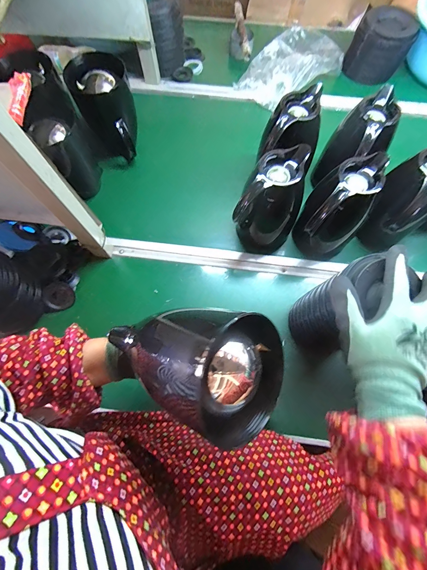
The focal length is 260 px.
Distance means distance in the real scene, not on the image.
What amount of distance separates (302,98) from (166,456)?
0.68 m

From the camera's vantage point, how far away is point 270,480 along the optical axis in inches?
14.41

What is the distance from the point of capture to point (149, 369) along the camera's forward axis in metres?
0.34

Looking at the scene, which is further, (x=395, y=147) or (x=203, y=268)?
(x=395, y=147)

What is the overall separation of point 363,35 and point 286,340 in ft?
2.92

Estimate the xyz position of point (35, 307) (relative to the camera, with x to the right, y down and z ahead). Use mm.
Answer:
(-367, 47, 538)

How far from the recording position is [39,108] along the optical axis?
0.54 m

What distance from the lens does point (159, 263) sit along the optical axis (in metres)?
0.61

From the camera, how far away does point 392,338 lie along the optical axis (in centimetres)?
25.9

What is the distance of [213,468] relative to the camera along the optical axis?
1.240ft

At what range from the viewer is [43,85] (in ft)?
1.79

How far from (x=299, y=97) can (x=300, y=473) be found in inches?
26.16

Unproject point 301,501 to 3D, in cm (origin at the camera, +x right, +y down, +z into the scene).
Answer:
(12.1, 29.8, 36.0)

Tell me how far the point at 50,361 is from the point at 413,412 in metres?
0.41

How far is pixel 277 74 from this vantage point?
708mm

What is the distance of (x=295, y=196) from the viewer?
497mm

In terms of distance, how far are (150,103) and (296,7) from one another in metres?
0.94

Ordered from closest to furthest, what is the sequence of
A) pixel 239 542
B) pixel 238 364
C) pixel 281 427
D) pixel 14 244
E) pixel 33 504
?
1. pixel 33 504
2. pixel 238 364
3. pixel 239 542
4. pixel 281 427
5. pixel 14 244

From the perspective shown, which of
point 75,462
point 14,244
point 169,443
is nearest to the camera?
point 75,462

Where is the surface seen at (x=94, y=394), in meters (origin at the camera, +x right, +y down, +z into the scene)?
(-0.165, 0.151, 0.362)

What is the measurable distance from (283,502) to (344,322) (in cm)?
26.7

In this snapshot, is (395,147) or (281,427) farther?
(395,147)

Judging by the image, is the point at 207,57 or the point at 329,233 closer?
the point at 329,233
